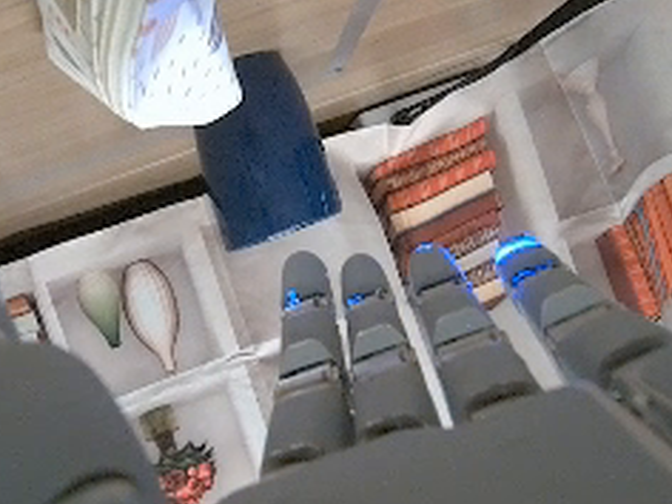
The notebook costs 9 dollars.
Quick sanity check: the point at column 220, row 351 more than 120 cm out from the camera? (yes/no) no
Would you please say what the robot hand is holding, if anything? The robot hand does not appear to be holding anything.
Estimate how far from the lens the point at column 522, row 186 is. 77.5 cm
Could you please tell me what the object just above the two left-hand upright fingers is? It is a dark blue, cup-like object.
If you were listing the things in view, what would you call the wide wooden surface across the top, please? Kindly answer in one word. Table
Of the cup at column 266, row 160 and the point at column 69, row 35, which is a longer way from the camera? the cup at column 266, row 160
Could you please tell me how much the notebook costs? 9 dollars
